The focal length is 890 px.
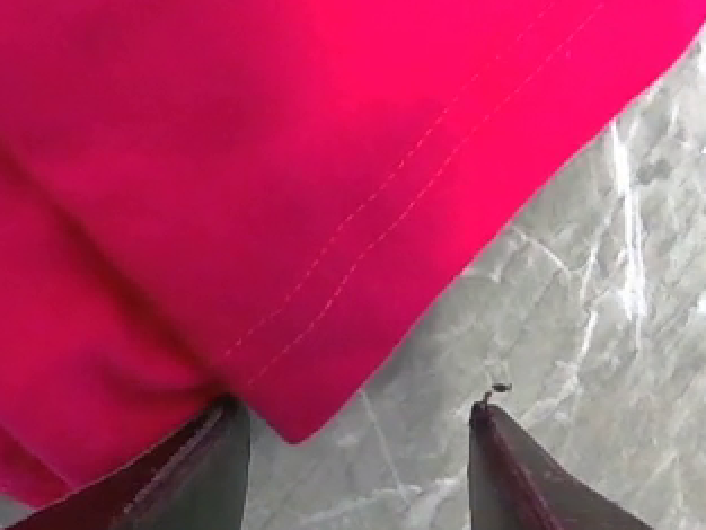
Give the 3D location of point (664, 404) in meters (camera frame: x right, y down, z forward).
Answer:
(0.074, 0.033, 0.204)

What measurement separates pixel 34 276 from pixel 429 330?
7.2 cm

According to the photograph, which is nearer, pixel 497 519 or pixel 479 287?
pixel 497 519

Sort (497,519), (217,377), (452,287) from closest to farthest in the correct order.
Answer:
(497,519)
(217,377)
(452,287)

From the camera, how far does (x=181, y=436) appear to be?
123 mm

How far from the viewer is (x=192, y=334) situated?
133mm

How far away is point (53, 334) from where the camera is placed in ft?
0.41

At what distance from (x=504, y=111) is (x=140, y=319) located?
0.219 feet

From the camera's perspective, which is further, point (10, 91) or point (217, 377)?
point (217, 377)

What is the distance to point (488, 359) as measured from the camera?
0.17m

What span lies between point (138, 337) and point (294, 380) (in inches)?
1.02

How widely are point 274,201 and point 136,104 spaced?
2.4 cm

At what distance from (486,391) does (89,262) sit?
85 millimetres

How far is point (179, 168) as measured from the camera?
0.13 metres

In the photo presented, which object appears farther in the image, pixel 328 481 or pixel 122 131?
pixel 328 481

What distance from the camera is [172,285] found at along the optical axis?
0.13m

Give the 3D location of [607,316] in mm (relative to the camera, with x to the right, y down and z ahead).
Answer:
(54, 11, 185)

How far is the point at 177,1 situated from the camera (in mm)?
121

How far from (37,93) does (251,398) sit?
0.181 ft

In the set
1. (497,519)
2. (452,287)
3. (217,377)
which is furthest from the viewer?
(452,287)

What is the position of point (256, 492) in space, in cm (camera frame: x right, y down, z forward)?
(-1.8, 4.2, 16.0)

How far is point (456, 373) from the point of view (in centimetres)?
17.2

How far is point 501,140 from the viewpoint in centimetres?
14.8
